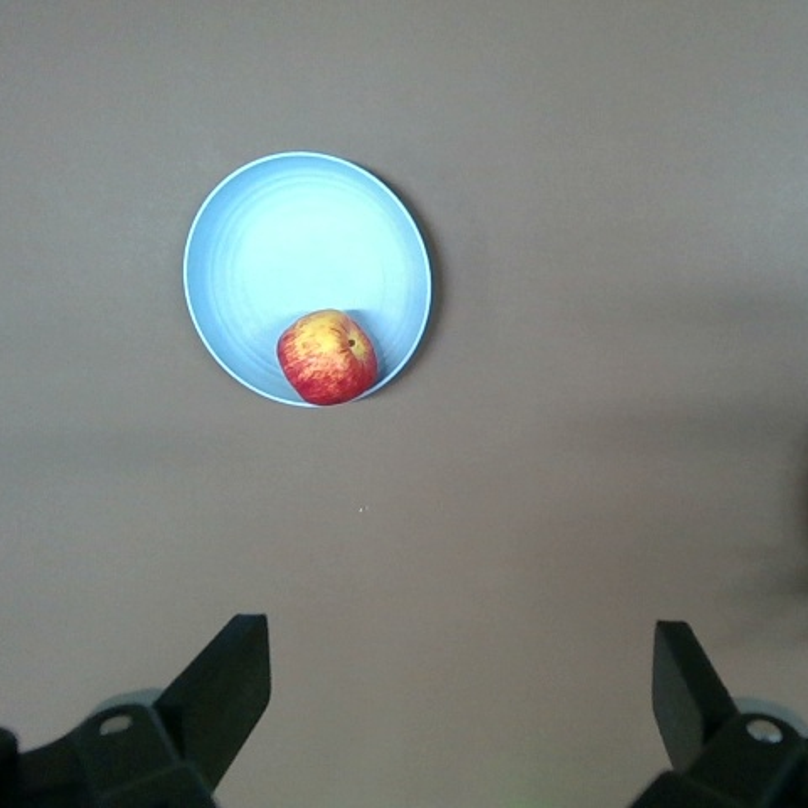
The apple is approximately 3 inches in width.
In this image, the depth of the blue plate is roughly 21 inches.
